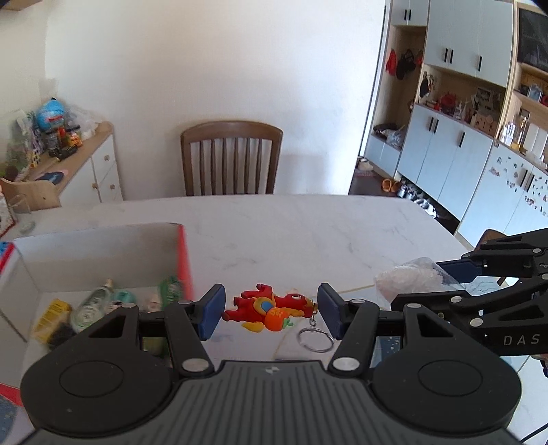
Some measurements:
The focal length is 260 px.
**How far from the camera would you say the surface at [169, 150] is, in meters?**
approx. 1.085 m

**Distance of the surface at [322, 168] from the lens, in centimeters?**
approx. 139.0 cm

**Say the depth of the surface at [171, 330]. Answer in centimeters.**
approx. 8.0 cm

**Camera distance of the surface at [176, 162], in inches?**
approx. 44.5 in

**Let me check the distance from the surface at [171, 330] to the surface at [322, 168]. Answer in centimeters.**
approx. 139.8 cm

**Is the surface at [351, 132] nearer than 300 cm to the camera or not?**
yes

